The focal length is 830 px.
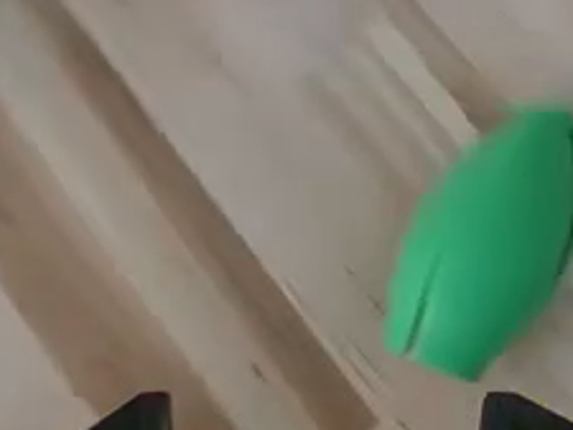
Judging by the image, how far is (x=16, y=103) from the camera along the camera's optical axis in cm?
32.5

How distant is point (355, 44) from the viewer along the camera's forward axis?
0.311m

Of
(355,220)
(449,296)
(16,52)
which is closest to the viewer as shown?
(449,296)

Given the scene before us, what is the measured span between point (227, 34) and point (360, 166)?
70mm

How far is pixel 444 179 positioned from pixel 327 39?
0.067 m

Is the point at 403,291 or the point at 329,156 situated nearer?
the point at 403,291

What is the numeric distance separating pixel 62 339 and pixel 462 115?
174mm

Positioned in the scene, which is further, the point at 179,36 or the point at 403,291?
the point at 179,36

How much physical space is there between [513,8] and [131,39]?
0.141m

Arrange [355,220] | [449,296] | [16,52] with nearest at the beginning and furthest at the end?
[449,296]
[355,220]
[16,52]

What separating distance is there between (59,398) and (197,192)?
0.321 ft

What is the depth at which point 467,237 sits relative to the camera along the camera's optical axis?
258 mm

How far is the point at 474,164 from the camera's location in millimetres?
274

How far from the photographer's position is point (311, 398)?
0.985ft

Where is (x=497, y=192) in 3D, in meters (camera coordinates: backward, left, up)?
(-0.262, -0.066, 0.007)

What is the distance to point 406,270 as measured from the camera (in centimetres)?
26.9

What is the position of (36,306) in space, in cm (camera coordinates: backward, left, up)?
(-32.0, 9.8, -3.6)

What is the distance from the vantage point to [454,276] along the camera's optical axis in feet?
0.835

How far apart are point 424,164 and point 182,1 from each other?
10.9 cm

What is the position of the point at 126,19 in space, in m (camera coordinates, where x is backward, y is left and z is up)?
(-0.319, 0.061, 0.074)

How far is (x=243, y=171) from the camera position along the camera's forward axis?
0.308 m

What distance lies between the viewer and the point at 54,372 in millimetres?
318

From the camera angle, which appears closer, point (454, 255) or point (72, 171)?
point (454, 255)
